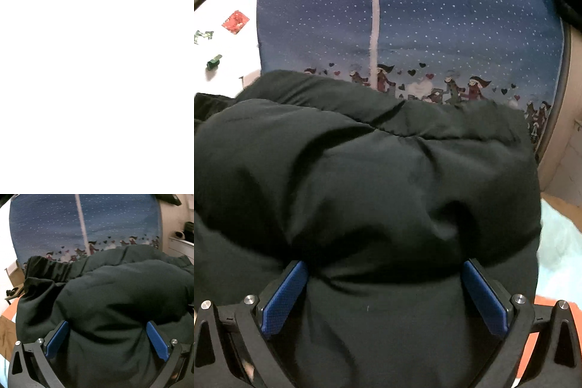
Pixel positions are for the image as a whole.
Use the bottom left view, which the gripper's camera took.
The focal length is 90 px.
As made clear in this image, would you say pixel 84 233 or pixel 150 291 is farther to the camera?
pixel 84 233

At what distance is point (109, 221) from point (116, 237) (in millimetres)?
153

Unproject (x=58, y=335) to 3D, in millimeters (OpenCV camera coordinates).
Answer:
(-41, 46, 82)

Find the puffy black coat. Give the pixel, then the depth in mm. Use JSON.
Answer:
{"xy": [113, 301], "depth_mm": 89}

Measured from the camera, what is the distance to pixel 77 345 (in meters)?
0.088

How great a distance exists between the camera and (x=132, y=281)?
9.0 cm

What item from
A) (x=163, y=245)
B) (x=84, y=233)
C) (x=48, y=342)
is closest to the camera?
(x=48, y=342)

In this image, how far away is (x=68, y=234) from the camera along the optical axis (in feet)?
1.977

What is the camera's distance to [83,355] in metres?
0.079

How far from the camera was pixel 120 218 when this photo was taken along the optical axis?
1.847 feet

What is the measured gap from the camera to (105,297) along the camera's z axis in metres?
0.092

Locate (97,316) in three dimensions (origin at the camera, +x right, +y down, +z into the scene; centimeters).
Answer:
(0.0, 2.6, 9.1)

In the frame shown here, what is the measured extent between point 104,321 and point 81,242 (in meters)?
0.708

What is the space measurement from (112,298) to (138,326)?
4.6cm

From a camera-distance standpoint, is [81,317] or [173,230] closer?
[81,317]

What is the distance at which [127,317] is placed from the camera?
3.53 inches

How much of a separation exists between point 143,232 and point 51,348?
95.0cm

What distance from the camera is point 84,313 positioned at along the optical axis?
0.096 meters
